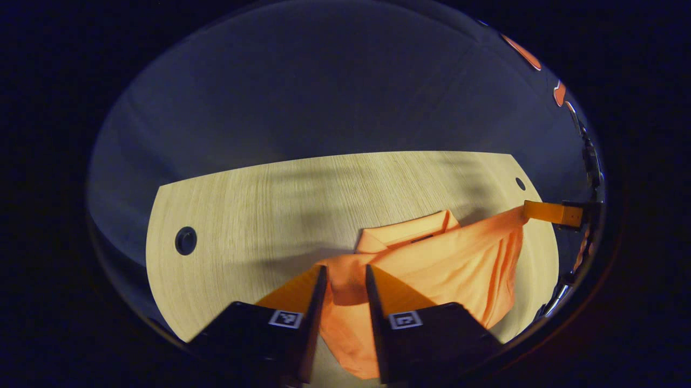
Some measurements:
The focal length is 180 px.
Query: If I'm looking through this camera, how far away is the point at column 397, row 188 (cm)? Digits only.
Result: 28.4
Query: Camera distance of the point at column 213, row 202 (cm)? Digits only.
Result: 23.6
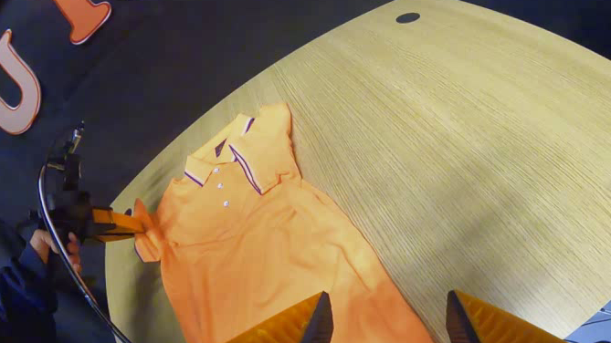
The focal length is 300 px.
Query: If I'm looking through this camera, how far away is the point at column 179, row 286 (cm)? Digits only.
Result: 38.5
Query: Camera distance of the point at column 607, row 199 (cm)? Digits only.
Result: 15.3
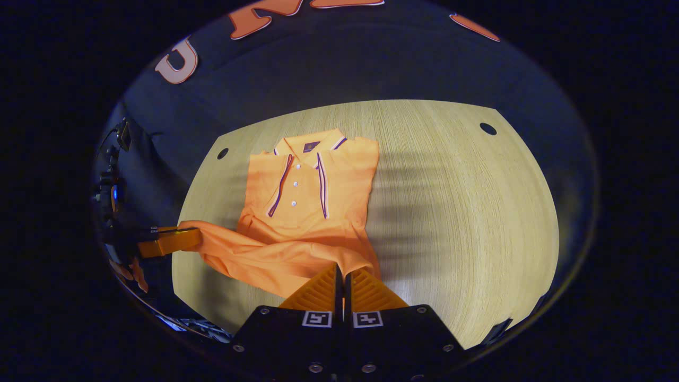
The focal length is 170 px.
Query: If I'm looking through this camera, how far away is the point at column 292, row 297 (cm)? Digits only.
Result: 8.8
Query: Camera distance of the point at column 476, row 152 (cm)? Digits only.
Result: 26.5
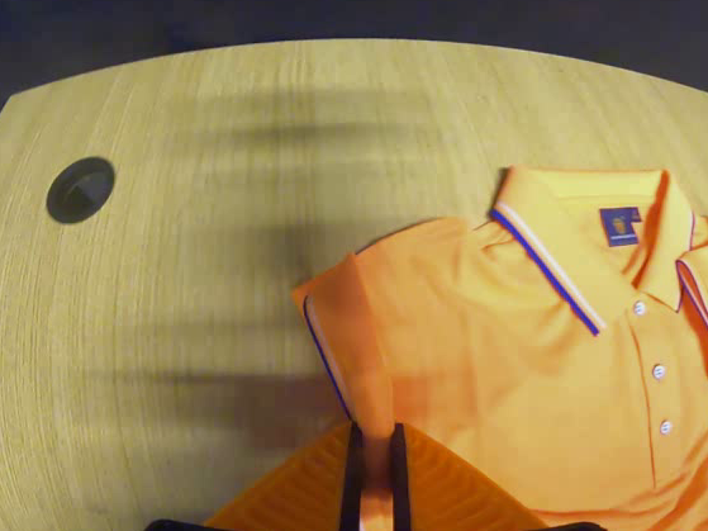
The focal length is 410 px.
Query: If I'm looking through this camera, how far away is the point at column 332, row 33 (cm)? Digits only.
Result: 30.2
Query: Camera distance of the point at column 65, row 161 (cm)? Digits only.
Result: 24.4
